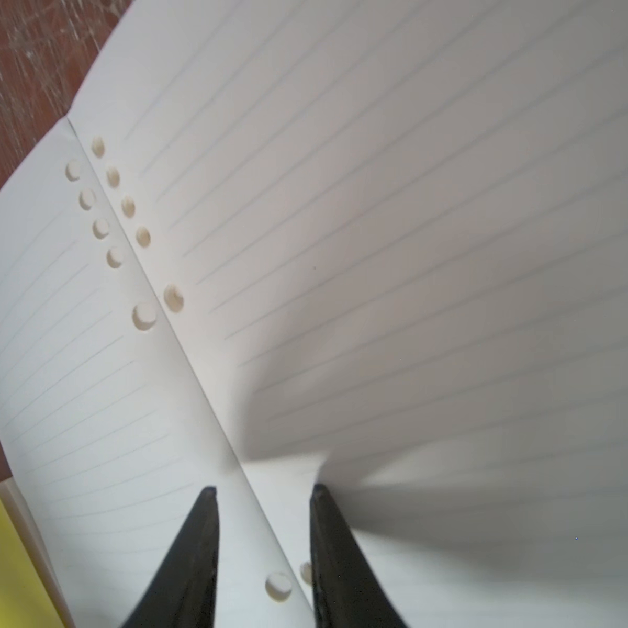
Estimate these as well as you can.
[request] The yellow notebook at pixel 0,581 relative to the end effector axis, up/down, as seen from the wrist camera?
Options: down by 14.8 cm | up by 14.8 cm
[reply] down by 14.8 cm
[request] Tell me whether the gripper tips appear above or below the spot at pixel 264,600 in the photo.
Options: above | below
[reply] above
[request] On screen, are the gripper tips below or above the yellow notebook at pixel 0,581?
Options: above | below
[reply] above
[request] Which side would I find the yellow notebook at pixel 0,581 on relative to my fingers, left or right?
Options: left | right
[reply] left
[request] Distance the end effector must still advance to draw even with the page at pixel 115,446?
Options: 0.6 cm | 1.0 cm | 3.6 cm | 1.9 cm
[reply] 3.6 cm
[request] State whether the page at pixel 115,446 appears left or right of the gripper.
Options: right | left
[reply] left
